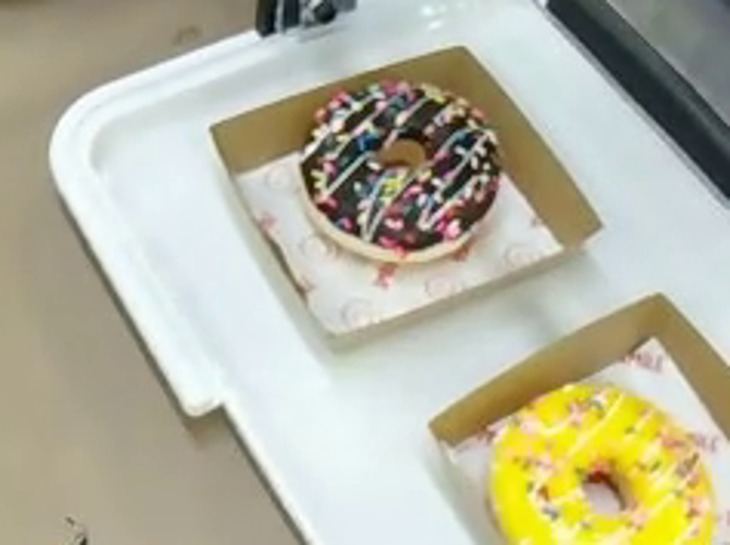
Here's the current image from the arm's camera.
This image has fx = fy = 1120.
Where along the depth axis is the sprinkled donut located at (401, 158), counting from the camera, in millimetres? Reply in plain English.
The distance from the camera to the sprinkled donut located at (401, 158) is 514 mm.
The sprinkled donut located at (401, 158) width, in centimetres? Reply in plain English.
Width-wise, the sprinkled donut located at (401, 158) comes in at 9.1 cm.
